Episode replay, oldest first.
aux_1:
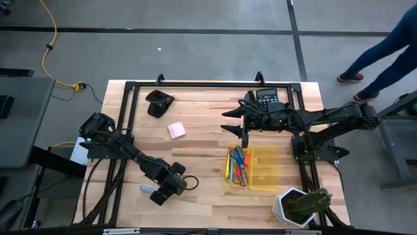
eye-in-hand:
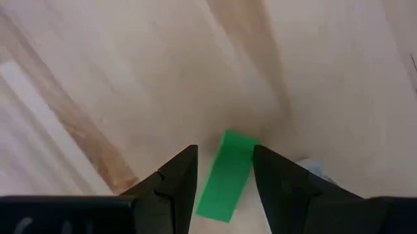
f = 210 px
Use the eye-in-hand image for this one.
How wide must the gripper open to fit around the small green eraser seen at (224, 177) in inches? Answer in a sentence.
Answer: A gripper closing on the small green eraser seen at (224, 177) needs an opening of about 1 inch.
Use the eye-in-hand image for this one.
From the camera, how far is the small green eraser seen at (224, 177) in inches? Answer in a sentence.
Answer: From where the picture was taken, the small green eraser seen at (224, 177) is about 5 inches away.
